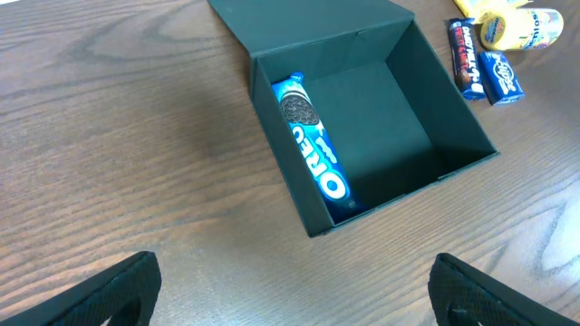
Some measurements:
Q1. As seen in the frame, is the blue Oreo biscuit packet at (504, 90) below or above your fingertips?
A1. above

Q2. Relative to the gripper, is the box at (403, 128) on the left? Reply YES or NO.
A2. NO

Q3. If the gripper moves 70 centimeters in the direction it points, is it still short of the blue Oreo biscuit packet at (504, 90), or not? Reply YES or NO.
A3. NO

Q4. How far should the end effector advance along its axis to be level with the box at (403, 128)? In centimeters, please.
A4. 29.2 centimeters

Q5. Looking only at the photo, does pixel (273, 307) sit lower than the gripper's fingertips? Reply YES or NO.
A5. YES

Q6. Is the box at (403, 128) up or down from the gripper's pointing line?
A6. down

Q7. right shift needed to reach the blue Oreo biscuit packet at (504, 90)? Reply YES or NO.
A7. YES

